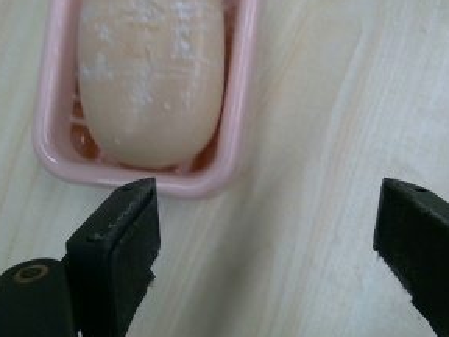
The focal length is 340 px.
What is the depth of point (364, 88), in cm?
16.3
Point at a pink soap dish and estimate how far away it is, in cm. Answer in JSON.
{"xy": [69, 153], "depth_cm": 14.2}
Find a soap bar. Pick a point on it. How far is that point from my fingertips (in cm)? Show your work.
Where the fingertips would meet: pixel (267, 202), depth: about 11.4 cm
Soap bar: pixel (150, 33), depth: about 12.3 cm
Forward = object depth - fingertip depth = 12.3 - 11.4 = 0.9 cm
Right of the fingertips: about -4.2 cm
Down from the fingertips: about -6.1 cm
Distance = sqrt(forward^2 + right^2 + down^2) = sqrt(0.9^2 + (-4.2)^2 + (-6.1)^2) = 7.5 cm
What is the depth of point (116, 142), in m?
0.127
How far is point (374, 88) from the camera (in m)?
0.163
